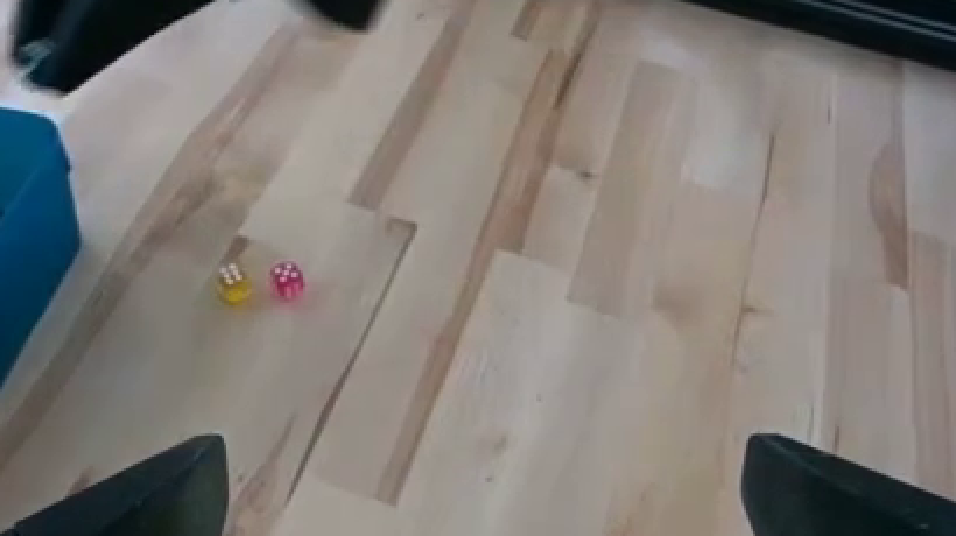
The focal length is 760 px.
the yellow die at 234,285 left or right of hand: Left
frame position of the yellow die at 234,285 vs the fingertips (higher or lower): Higher
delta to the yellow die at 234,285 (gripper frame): 0.104 m to the left, 0.051 m down and 0.262 m forward
